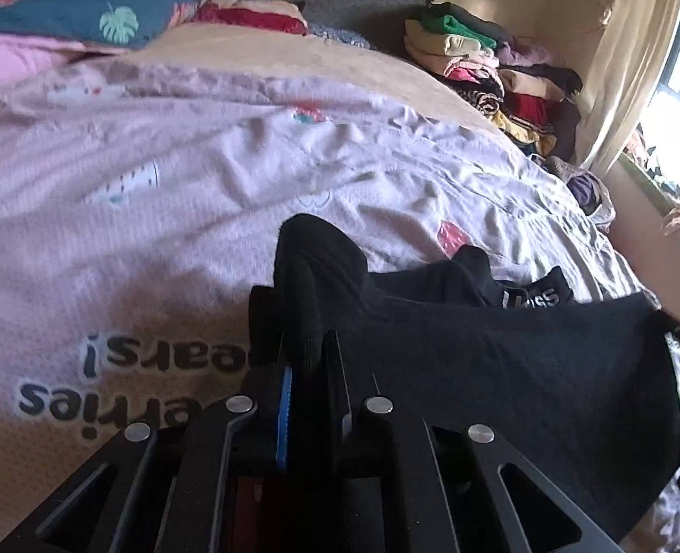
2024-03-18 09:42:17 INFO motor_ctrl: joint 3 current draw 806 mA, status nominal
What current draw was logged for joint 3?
806 mA
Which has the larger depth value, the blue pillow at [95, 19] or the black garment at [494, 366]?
The blue pillow
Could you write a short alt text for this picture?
A black gripper holds a black garment over a bed with a pale, fruit-patterned cover, with a pile of clothes in the background.
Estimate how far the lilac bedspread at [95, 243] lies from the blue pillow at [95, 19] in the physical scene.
65.3 centimeters
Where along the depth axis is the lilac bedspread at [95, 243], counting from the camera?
15.5 centimeters
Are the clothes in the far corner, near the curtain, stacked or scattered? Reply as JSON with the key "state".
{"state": "stacked"}
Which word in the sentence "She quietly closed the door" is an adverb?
Quietly
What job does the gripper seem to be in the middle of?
It seems to be handling a black garment on a bed, perhaps to fold it.
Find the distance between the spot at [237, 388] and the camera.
14.3 centimeters
